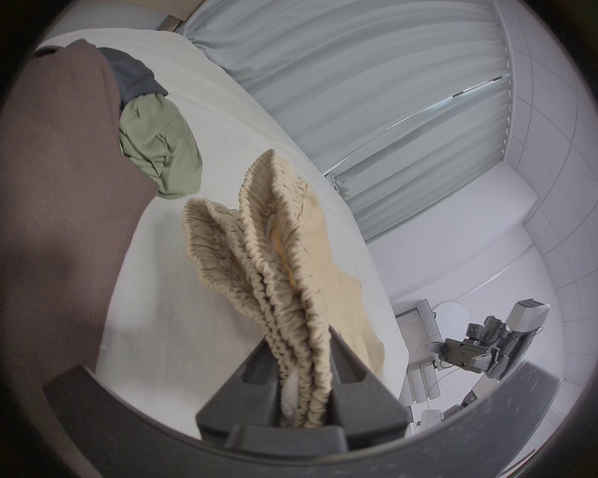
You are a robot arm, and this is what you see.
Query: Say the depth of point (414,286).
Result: Approx. 1.8 m.
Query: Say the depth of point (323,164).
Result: Approx. 1.2 m.
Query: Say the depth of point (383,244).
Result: Approx. 2.1 m.
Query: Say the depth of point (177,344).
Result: Approx. 0.1 m.
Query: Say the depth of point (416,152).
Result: Approx. 1.1 m.
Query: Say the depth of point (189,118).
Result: Approx. 0.2 m.
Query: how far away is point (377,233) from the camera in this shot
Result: Approx. 2.1 m.
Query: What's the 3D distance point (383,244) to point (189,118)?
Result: Approx. 2.3 m.
